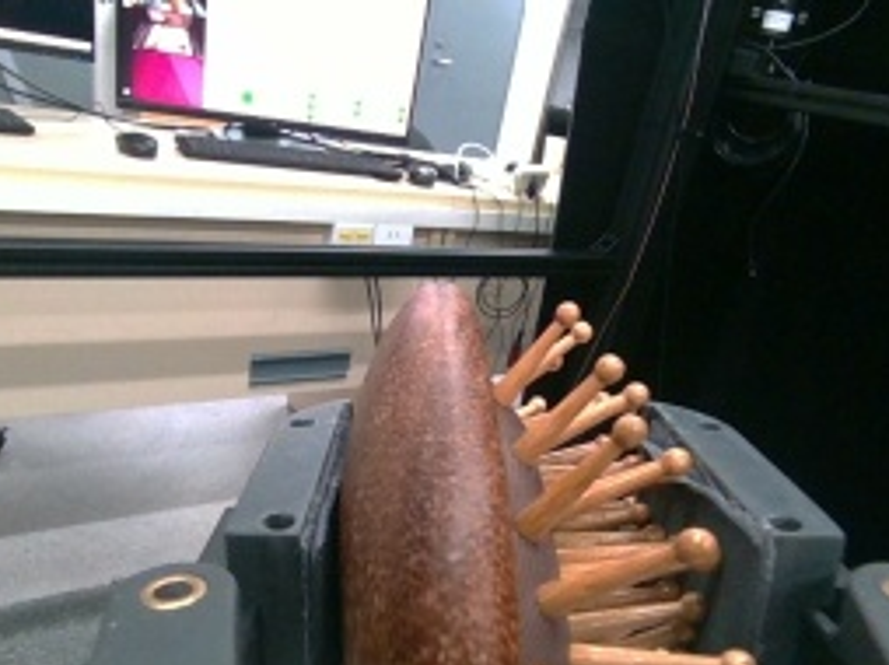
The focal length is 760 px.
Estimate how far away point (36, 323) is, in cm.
122.2
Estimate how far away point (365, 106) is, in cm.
164.0
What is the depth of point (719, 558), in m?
0.08
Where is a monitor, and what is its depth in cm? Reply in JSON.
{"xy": [288, 64], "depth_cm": 153.2}
